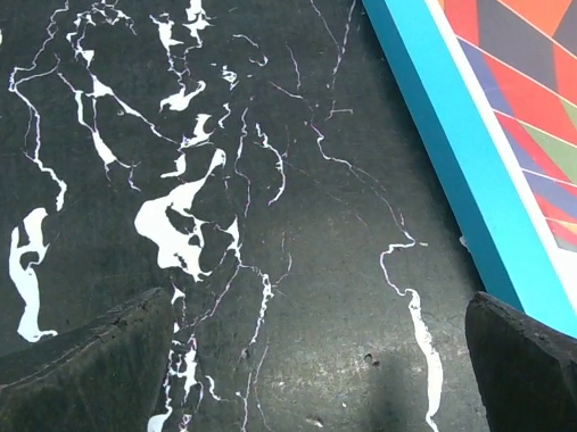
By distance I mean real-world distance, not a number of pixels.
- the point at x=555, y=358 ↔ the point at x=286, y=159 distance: 0.146 m
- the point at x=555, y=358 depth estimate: 0.088 m
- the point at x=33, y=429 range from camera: 0.081 m
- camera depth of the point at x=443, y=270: 0.197 m
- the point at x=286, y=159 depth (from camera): 0.215 m
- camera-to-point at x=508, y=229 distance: 0.187 m
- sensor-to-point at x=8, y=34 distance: 0.235 m
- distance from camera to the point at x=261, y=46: 0.242 m
